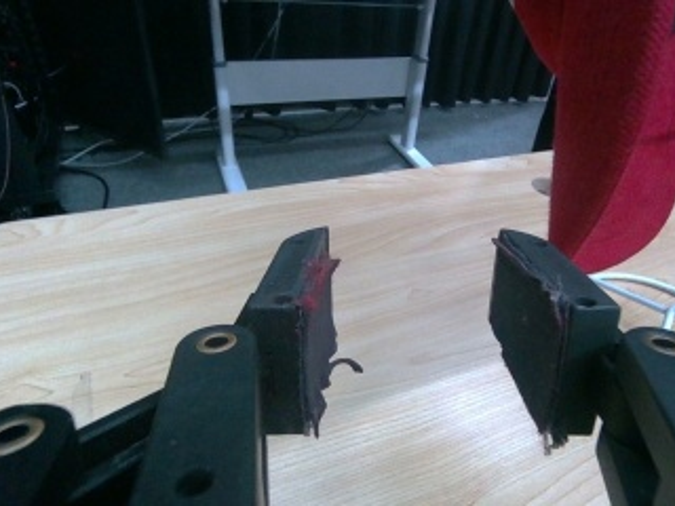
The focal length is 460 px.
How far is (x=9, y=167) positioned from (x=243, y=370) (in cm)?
148.7

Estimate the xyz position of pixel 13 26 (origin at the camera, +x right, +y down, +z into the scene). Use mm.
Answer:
(-964, -679, 1428)

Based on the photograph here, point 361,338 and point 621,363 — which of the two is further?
point 361,338

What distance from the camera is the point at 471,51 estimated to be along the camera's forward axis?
7.394ft

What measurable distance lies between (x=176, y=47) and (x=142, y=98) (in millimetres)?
520

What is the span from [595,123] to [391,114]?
2272mm

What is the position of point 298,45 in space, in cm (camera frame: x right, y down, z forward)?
(-14.8, -80.7, 178.1)

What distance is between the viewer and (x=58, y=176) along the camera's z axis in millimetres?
1621

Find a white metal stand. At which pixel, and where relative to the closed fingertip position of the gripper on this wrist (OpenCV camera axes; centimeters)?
(313, 79), offset (-10.1, -62.2, 151.0)

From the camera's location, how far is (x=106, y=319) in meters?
0.315

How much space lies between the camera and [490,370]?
0.949 ft

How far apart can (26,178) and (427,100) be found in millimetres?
1750

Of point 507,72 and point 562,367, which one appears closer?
point 562,367

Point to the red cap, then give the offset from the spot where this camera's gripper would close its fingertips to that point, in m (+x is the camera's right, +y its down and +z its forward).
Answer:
[623, 127], offset (0.051, -0.037, -0.005)

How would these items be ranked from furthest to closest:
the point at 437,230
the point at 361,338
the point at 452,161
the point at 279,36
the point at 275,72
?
the point at 452,161
the point at 279,36
the point at 275,72
the point at 437,230
the point at 361,338

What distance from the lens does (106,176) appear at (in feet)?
5.420

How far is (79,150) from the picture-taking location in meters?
1.776

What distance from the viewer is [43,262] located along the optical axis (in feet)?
1.173

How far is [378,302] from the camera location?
337mm
